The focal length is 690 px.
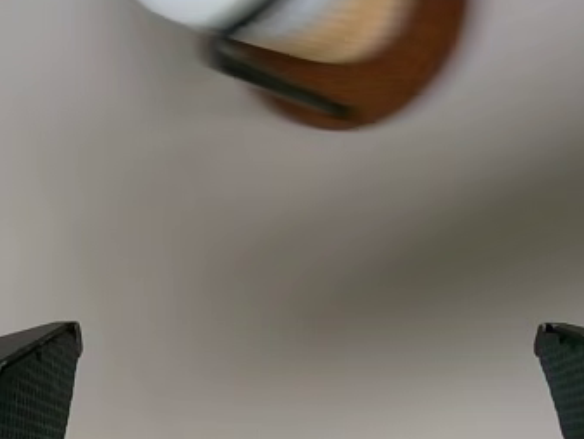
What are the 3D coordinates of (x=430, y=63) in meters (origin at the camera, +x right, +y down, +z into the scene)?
(0.055, -0.062, 0.287)

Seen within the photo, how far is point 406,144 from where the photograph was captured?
0.960 feet

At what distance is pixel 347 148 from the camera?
0.301 meters

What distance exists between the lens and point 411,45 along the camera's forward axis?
0.288 meters

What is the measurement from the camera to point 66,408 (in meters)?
0.095

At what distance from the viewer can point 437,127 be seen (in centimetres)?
28.8

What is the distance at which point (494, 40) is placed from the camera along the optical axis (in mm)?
280

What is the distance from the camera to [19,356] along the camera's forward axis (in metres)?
0.077

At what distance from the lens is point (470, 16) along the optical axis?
283 millimetres

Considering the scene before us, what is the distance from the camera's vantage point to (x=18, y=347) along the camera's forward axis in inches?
3.10
